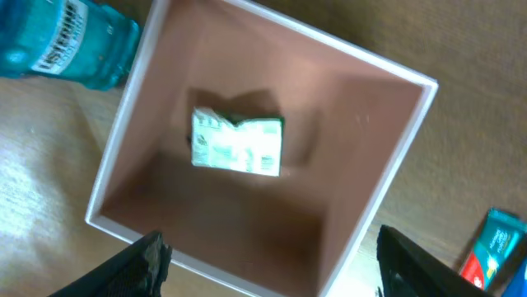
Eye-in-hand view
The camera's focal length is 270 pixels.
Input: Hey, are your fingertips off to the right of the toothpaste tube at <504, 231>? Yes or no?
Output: no
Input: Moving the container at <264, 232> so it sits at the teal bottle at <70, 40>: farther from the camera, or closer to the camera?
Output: closer
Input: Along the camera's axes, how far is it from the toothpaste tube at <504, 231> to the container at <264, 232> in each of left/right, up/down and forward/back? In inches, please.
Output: left by 9.3, down by 0.3, forward by 1.1
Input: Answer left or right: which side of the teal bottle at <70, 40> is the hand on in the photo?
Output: right
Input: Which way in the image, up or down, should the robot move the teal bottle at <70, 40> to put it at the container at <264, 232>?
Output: down
